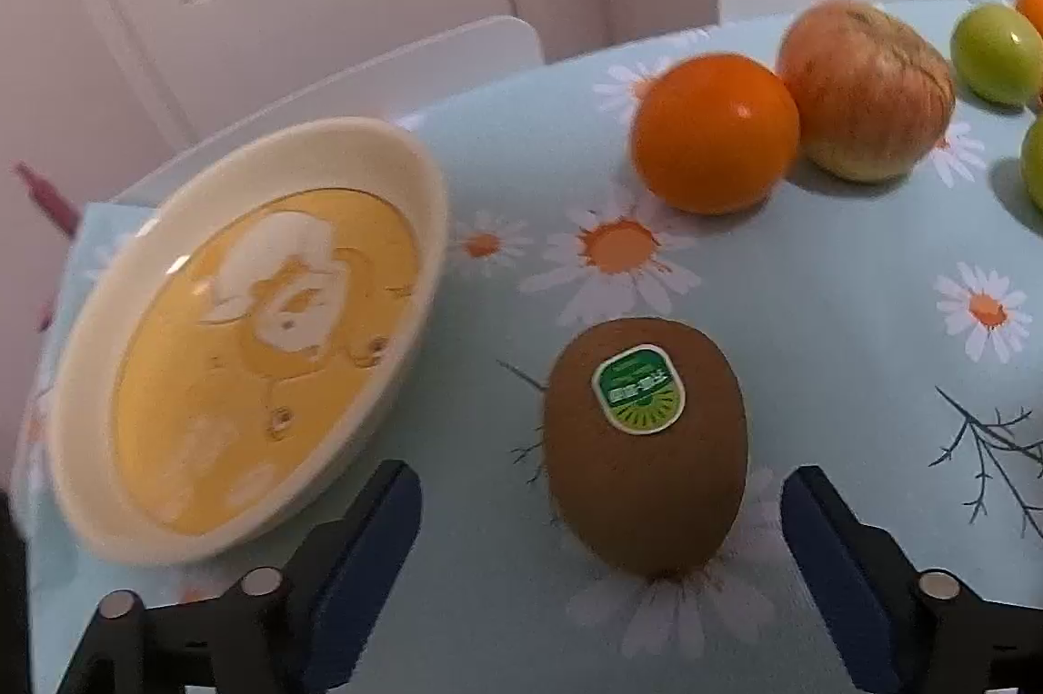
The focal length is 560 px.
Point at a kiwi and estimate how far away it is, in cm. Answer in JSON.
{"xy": [645, 461], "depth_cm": 11.1}
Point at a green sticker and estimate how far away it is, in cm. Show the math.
Location: (640, 387)
Opposite edges: (604, 410), (678, 373)
Apparent size = sqrt((678 - 604)^2 + (410 - 373)^2) = 83 px
Real size: about 1.8 cm
Distance from the camera = focal length * real size / apparent size = 560 * 1.8 / 83 = 12.1 cm
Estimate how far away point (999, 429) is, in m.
0.134
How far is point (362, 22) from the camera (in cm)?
91.7
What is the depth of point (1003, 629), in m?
0.057
